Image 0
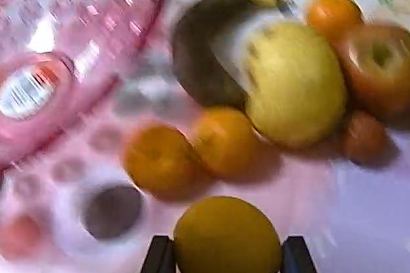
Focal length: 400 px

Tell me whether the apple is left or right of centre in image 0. Right
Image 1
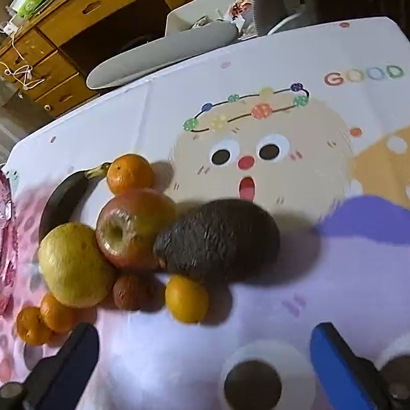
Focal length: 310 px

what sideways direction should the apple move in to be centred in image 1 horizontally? Right
